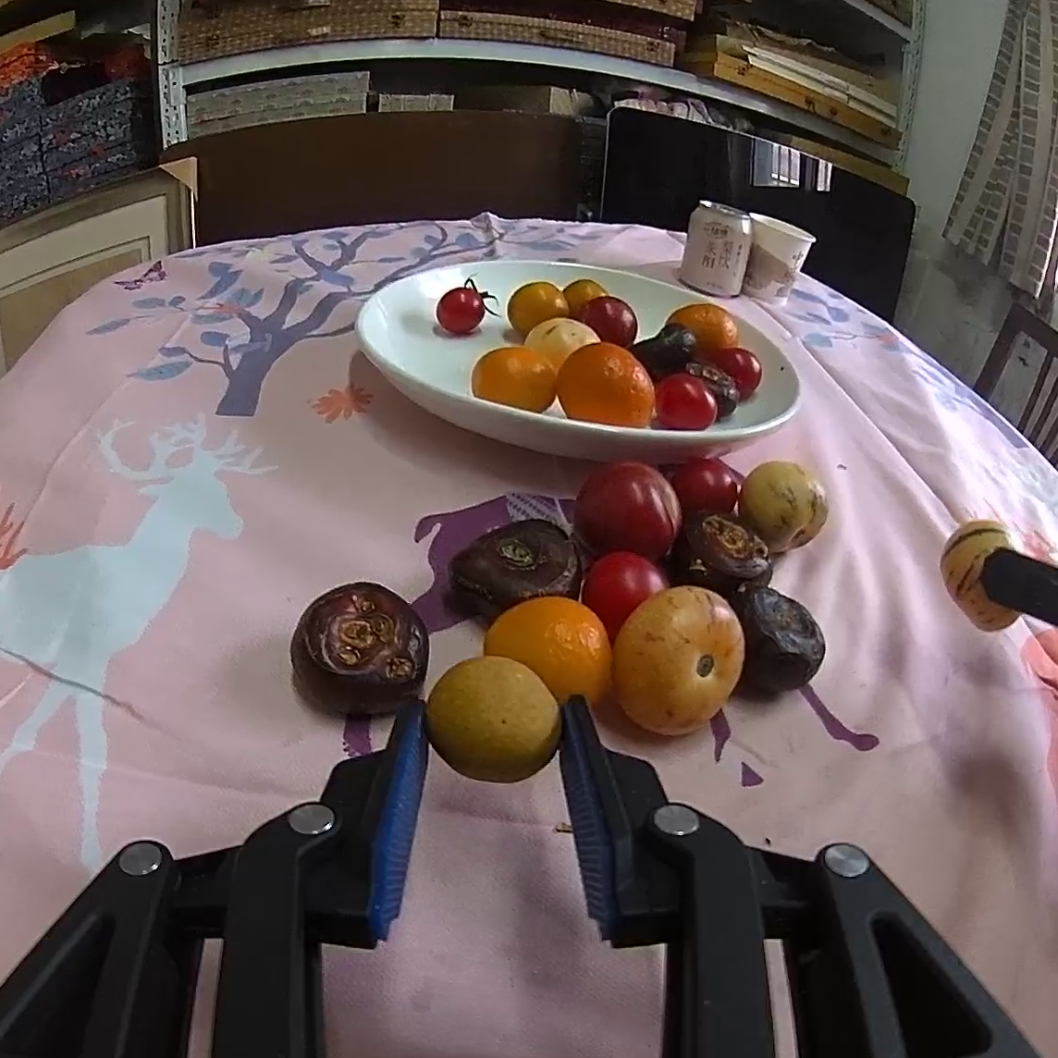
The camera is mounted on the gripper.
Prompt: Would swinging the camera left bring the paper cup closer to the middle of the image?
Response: no

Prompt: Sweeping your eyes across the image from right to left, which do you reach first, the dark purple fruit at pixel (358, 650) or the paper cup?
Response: the paper cup

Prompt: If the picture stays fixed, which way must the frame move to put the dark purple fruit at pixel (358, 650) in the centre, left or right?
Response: left

